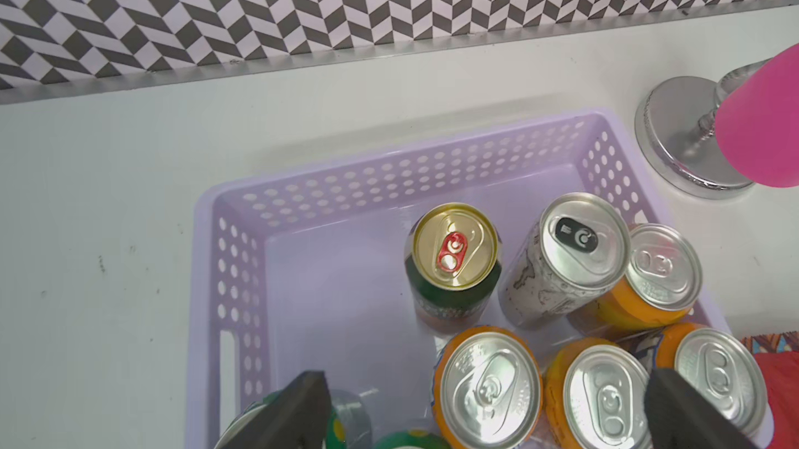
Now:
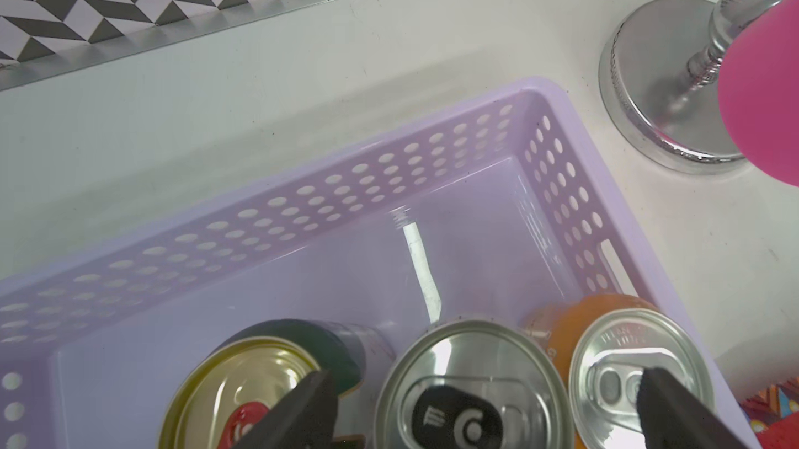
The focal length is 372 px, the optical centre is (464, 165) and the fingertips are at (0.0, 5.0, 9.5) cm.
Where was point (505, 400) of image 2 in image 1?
[599, 230]
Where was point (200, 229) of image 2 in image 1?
[377, 166]
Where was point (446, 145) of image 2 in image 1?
[538, 142]
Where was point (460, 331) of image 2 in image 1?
[575, 199]
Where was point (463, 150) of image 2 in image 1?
[545, 149]
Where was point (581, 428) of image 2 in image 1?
[629, 275]
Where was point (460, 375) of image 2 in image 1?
[577, 216]
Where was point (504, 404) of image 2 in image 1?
[598, 231]
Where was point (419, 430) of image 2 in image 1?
[558, 233]
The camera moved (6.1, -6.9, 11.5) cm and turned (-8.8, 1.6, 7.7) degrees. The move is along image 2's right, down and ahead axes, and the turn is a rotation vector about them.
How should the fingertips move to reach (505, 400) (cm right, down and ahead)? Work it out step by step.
In image 1: (599, 230)
Lens distortion: small
Corrected for the turn = (599, 230) rotated by (8.8, -1.6, -7.7) degrees = (589, 155)
Parallax in y = 155 - 400 = -245 px
Pixels from centre = 155 - 165 = -10 px
Depth = (focal length * move down - pixels from centre * move ahead) / parallax = (372 * (-6.9) - (-10) * 11.5) / (-245) = (-2566.8 - (-115)) / (-245) = -2451.8 / (-245) = 10.0 cm
Right of the camera ≈ 1.1 cm
Down from the camera ≈ 5.9 cm
From the fingertips = (right, down, depth) - fingertips = (1.1, 5.9, 10.0) - (0.0, 5.0, 9.5) = (1.1, 0.9, 0.5) cm
Between the fingers? yes
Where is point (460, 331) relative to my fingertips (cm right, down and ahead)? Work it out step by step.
In image 1: (575, 199)
Lens distortion: small
Corrected for the turn = (575, 199) rotated by (8.8, -1.6, -7.7) degrees = (564, 127)
Parallax in y = 127 - 331 = -204 px
Pixels from centre = 127 - 165 = -38 px
Depth = (focal length * move down - pixels from centre * move ahead) / parallax = (372 * (-6.9) - (-38) * 11.5) / (-204) = (-2566.8 - (-437)) / (-204) = -2129.8 / (-204) = 10.4 cm
Right of the camera ≈ -0.1 cm
Down from the camera ≈ 4.4 cm
From the fingertips = (right, down, depth) - fingertips = (-0.1, 4.4, 10.4) - (0.0, 5.0, 9.5) = (-0.1, -0.6, 0.9) cm
Between the fingers? maybe
